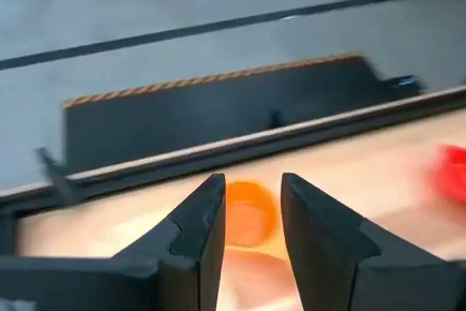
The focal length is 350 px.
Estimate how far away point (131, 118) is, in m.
0.958
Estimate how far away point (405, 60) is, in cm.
170.1
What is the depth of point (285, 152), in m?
0.426
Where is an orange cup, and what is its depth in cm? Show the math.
Position in the image: (247, 218)
Endpoints: (251, 180), (251, 247)
Span in the image = 247 − 180 = 67 px
Actual span ≈ 6.8 cm
Distance = focal length × actual span ÷ span in the image = 350 × 6.8 ÷ 67 = 35.5 cm
